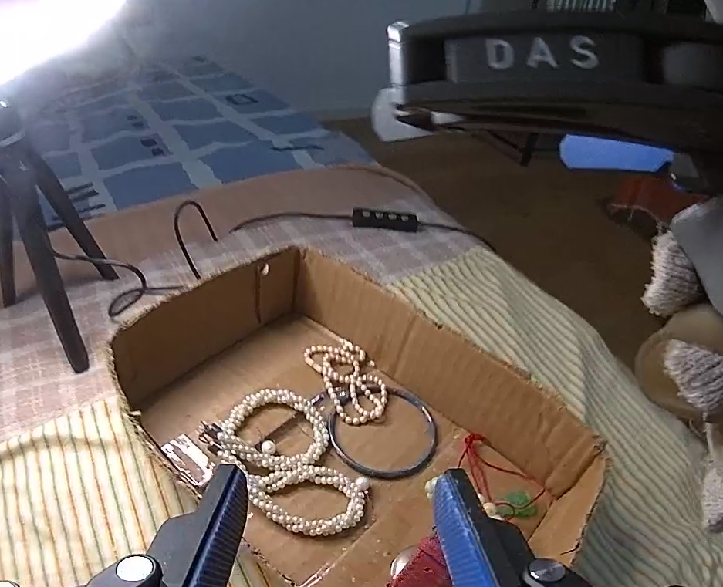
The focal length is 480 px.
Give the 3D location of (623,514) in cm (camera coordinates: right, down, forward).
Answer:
(18.9, 14.8, 27.2)

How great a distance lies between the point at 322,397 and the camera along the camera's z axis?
0.308 meters

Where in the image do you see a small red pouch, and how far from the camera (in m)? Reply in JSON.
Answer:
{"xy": [416, 577], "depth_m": 0.176}

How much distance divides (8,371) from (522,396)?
0.369 metres

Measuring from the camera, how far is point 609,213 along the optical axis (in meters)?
1.574

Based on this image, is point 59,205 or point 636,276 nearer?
point 59,205

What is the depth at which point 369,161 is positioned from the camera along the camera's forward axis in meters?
0.696

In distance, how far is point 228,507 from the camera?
91 millimetres

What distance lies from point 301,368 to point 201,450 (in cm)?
9.3

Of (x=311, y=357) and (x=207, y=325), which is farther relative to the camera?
(x=311, y=357)

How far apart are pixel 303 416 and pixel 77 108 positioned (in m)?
0.925

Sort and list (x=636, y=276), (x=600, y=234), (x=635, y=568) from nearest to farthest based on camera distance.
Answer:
1. (x=635, y=568)
2. (x=636, y=276)
3. (x=600, y=234)

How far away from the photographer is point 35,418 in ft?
0.858

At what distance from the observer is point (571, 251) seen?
50.71 inches

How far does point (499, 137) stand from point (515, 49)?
6.571 ft

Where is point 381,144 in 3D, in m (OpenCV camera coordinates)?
(0.077, -0.550, 1.695)

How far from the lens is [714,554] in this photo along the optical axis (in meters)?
0.240

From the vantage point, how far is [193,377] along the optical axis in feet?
0.998
